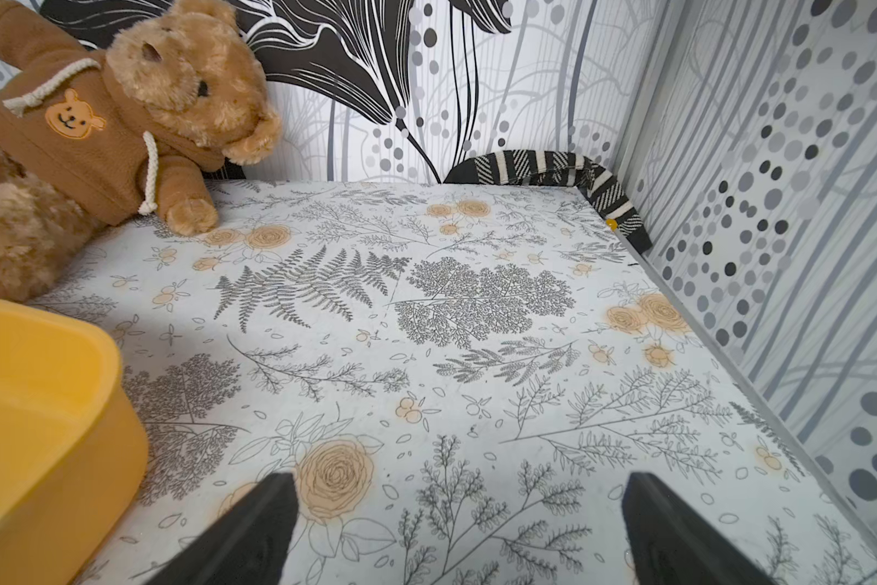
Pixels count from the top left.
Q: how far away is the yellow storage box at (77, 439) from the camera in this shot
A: 5.2 in
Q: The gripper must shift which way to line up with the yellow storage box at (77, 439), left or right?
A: Left
